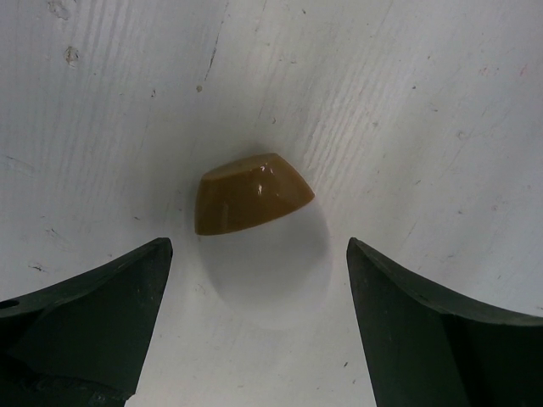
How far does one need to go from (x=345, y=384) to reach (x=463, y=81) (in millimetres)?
208

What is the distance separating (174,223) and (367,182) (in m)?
0.098

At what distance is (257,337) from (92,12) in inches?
7.12

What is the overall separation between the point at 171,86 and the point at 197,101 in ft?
0.038

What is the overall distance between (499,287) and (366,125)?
0.159 m

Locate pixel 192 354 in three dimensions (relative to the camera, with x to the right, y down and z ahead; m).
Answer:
(-0.048, 0.088, 0.199)

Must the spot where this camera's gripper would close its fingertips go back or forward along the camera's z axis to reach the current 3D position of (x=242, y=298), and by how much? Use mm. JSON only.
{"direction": "forward", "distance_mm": 38}

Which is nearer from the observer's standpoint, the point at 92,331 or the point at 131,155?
the point at 92,331

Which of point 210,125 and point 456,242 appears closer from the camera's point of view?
point 210,125

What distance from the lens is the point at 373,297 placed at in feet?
0.363

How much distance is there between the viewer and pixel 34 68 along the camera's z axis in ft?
0.403

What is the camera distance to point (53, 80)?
12.5cm

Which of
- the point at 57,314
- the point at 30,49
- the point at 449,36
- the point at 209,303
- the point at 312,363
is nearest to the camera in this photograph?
the point at 57,314

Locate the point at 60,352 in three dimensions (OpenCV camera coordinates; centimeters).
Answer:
(-4.7, 3.2, 7.2)

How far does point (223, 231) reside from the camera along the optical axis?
14.1cm

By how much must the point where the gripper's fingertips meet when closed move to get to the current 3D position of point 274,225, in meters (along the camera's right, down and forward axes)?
(0.008, -0.008, 0.021)

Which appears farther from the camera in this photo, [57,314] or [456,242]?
[456,242]

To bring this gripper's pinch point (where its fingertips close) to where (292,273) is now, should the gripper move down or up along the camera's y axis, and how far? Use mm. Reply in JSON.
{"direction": "down", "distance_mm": 20}

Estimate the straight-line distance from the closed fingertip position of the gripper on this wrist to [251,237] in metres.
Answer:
0.022

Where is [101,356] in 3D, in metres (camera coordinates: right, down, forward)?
(-0.047, 0.040, 0.090)

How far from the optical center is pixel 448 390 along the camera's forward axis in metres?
0.069

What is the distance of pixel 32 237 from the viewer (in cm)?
15.0

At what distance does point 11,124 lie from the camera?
5.08 inches

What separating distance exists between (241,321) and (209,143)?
0.107 m

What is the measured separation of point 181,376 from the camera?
0.205 m

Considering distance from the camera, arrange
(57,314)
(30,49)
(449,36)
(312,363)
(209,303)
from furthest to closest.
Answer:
(312,363) > (209,303) > (449,36) > (30,49) > (57,314)

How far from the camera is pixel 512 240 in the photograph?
206mm
